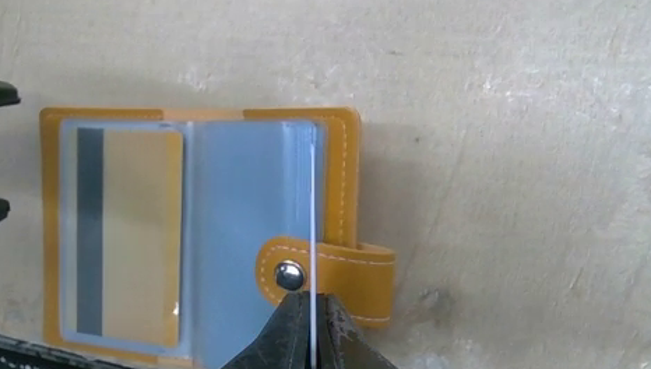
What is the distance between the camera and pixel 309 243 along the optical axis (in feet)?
0.538

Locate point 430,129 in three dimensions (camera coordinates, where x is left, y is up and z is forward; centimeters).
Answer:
(-3.7, 1.9, 21.3)

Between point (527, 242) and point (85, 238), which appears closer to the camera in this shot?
point (527, 242)

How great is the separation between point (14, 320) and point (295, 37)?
0.183 meters

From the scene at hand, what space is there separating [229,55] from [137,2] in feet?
0.154

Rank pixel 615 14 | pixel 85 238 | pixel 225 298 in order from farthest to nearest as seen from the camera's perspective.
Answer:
pixel 85 238 → pixel 225 298 → pixel 615 14

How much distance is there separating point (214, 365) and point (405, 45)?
0.139 meters

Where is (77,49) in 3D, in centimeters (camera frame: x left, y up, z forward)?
(10.4, 5.6, 25.5)

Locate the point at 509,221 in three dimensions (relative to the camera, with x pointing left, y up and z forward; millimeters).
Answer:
(-63, -13, 207)

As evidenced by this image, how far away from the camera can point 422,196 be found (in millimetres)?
215

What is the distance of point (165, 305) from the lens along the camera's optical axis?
242mm

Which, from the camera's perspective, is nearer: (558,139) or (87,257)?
(558,139)

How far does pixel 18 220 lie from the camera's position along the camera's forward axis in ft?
0.885

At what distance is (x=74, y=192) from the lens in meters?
0.249

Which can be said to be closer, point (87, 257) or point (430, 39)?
point (430, 39)

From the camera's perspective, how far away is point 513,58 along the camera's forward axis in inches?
8.04

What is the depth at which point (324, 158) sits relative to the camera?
7.08 inches

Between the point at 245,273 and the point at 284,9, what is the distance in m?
0.098

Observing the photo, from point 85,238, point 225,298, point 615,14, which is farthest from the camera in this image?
point 85,238

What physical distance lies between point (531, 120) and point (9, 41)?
0.220 m

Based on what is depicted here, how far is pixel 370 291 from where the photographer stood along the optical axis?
0.542 feet

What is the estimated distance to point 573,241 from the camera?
0.201 meters

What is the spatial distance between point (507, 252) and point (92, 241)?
6.45 inches
